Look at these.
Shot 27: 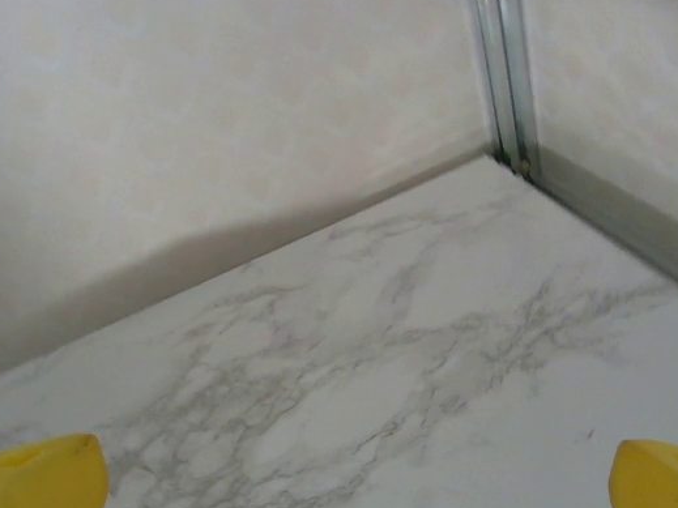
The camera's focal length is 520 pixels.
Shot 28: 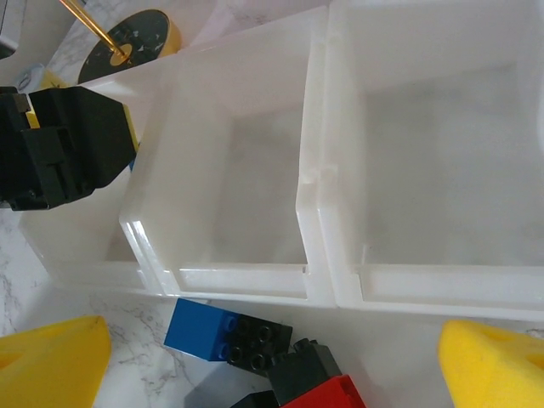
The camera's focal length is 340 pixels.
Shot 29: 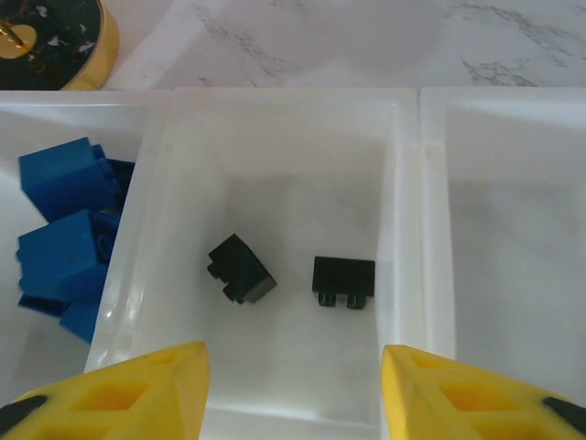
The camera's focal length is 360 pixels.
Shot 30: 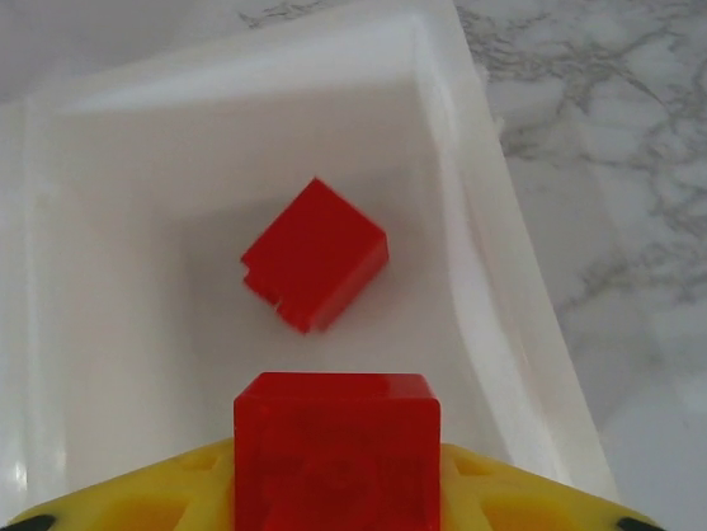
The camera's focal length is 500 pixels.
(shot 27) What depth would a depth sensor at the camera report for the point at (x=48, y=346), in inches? 19.5
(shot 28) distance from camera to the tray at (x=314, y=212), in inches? 6.5
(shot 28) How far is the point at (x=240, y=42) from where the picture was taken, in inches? 9.7
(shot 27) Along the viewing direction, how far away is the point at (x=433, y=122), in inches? 19.4
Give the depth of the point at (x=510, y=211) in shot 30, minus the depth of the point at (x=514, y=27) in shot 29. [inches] -6.0
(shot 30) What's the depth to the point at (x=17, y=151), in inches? 5.2
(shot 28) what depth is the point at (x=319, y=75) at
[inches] 7.6
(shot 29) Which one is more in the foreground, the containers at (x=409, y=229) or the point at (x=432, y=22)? containers at (x=409, y=229)
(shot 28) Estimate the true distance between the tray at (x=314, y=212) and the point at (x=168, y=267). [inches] 4.5
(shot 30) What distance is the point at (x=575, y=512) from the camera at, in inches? 2.6
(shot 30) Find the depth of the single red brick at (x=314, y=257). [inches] 6.4
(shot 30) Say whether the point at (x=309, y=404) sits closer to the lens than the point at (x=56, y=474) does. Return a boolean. true
